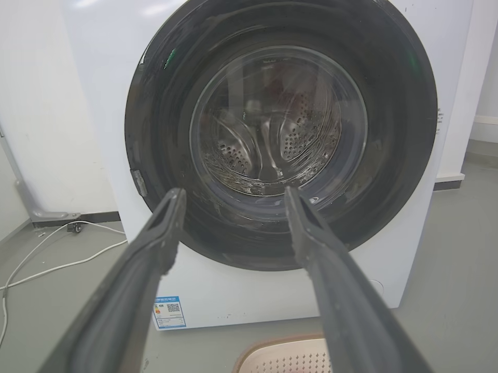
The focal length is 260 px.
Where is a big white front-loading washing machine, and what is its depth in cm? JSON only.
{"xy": [257, 96], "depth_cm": 43.6}
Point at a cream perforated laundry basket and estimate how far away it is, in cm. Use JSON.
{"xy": [289, 355], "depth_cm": 47.0}
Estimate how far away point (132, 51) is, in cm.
37.1
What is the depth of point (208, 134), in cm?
45.4
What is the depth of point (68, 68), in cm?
89.0
